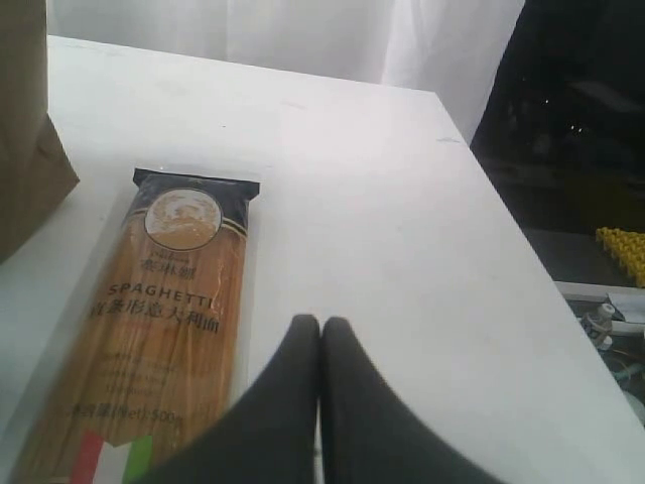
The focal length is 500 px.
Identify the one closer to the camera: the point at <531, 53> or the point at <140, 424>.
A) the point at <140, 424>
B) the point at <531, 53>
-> A
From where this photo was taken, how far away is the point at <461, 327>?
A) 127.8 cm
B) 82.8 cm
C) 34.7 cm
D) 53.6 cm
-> C
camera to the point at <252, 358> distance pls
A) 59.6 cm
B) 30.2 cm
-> B
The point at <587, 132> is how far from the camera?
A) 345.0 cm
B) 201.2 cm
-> B
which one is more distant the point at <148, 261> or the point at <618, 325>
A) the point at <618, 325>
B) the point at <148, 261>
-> A
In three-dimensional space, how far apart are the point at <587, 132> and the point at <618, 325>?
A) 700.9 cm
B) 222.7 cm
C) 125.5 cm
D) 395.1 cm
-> C
